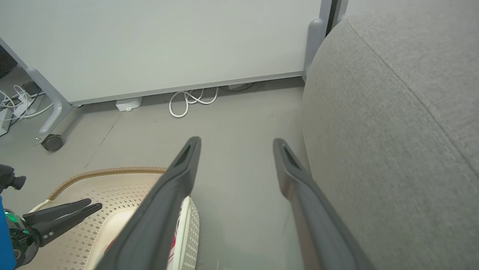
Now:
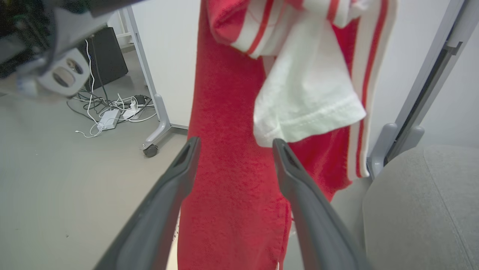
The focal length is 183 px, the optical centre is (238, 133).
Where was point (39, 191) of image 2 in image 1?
out of view
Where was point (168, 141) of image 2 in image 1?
[76, 126]
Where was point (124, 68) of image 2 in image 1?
[9, 59]
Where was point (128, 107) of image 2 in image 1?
[19, 102]
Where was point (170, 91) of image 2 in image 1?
[42, 57]
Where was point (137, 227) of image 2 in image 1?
on the gripper
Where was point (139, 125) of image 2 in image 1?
[38, 119]
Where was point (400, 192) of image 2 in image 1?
[329, 77]
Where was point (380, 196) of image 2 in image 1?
[312, 96]
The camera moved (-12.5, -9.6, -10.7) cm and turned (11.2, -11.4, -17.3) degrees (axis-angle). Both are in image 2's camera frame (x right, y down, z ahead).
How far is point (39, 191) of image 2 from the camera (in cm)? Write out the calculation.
Match in image 1: out of view, so can't triangulate
Estimated depth: about 73.5 cm
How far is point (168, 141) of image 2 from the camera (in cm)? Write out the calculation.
Match in image 1: (76, 126)
Lens distortion: too large to triangulate
Estimated depth: about 96.2 cm
